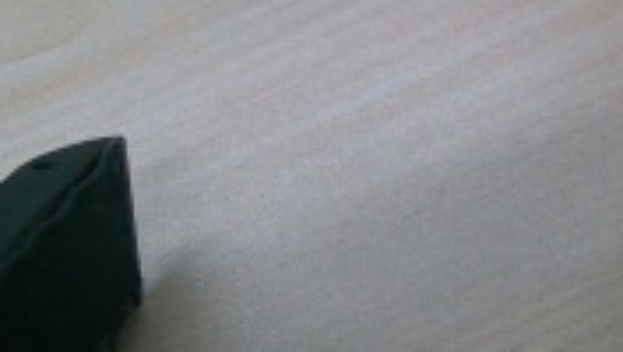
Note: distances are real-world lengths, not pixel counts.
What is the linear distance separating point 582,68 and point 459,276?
0.130 ft

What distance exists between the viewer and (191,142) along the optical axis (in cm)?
11.9

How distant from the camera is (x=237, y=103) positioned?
0.120m

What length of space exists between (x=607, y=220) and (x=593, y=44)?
3.0 centimetres

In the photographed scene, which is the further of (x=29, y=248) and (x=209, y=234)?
(x=209, y=234)

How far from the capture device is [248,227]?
0.367 feet

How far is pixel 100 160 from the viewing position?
87 millimetres

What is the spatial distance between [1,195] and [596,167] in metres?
0.079

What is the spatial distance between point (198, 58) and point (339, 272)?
0.043m

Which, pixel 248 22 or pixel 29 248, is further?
pixel 248 22

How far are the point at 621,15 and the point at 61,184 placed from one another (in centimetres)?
8.9

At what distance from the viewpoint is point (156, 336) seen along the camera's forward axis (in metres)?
0.107

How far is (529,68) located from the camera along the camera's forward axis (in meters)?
0.118

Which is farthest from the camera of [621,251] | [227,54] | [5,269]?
[227,54]

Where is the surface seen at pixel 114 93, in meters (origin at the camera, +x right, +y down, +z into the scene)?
(-0.031, -0.013, 0.124)

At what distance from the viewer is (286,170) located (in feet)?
0.377

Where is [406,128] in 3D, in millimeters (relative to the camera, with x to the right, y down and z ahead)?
(15, -7, 115)

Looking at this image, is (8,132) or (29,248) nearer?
(29,248)

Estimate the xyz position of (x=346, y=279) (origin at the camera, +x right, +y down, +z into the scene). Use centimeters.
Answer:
(0.5, 1.4, 10.7)

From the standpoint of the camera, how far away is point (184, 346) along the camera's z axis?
0.106 metres

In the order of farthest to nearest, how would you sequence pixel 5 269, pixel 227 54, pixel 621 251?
pixel 227 54 > pixel 621 251 > pixel 5 269

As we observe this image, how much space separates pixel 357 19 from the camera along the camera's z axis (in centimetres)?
12.5
